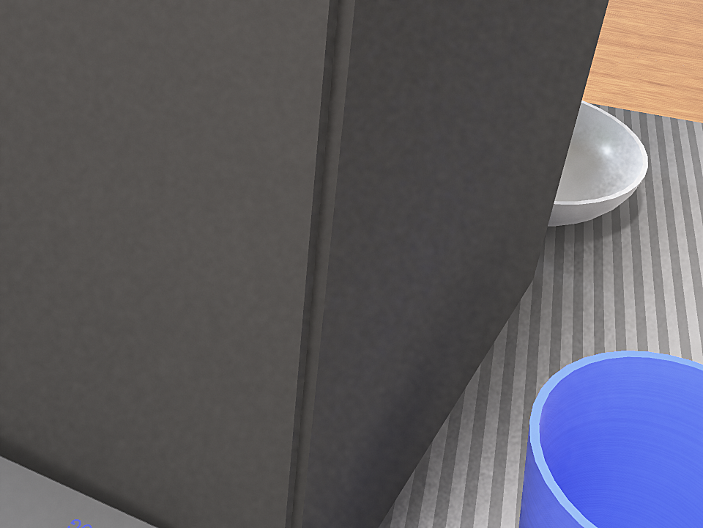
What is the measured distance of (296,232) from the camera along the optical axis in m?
0.218

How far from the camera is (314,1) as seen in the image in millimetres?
184

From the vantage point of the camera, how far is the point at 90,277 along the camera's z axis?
0.863 feet

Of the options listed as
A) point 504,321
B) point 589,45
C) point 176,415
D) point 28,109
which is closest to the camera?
point 28,109

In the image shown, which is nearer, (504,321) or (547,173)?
(547,173)

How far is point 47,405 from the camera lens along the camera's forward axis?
30.9 cm

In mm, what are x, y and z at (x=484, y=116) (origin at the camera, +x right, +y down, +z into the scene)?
(42, -46, 304)

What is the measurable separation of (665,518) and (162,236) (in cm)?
22.4

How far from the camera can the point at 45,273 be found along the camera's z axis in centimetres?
27.2

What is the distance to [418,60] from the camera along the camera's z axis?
229 millimetres

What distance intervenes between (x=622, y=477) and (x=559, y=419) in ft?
0.156

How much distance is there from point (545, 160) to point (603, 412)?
0.433ft

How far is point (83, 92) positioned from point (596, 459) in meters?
0.226

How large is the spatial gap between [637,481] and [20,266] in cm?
22.9

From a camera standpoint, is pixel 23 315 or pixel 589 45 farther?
pixel 589 45

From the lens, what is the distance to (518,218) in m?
0.421

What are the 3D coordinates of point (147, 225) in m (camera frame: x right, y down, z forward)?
(-0.051, -0.010, 0.241)

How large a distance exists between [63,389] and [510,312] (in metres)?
0.260

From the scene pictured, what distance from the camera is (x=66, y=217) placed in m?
0.254

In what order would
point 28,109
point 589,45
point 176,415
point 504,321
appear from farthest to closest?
point 504,321 > point 589,45 > point 176,415 > point 28,109

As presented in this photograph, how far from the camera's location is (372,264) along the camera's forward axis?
25.4 cm

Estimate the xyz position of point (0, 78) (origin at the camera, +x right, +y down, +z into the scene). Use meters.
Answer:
(-0.086, -0.045, 0.238)

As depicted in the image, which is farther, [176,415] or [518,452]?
[518,452]
